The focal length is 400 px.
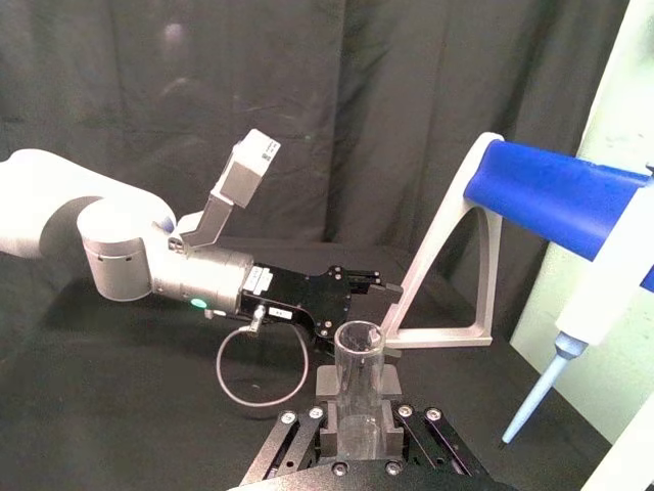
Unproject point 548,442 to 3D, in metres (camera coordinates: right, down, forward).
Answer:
(0.231, 0.205, 0.416)

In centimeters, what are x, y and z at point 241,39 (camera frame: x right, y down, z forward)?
(-14.7, -35.8, 69.2)

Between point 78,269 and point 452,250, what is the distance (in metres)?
0.728

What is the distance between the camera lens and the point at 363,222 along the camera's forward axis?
87.1cm

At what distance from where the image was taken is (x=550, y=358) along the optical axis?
0.905 m

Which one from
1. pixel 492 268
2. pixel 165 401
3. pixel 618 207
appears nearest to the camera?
pixel 618 207

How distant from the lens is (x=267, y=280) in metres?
0.376

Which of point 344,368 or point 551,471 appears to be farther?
point 551,471

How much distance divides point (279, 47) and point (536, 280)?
0.759m

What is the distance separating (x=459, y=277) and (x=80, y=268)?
29.99 inches

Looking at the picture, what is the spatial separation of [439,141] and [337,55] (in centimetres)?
26.1

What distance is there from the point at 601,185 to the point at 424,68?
1.709 ft

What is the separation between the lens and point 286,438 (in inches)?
4.90

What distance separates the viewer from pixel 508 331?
101.4 centimetres

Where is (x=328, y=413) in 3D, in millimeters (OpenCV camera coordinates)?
(1, 57, 137)

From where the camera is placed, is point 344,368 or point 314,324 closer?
point 344,368

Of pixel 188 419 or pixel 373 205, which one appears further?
pixel 373 205

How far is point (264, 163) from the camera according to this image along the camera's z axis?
27.7cm

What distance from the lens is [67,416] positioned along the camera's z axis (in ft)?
1.169

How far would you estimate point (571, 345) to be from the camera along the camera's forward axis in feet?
0.896

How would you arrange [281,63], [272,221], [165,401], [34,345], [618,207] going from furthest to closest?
[272,221] → [281,63] → [34,345] → [165,401] → [618,207]

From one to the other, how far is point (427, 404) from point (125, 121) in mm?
690

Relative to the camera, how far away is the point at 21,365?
15.94 inches
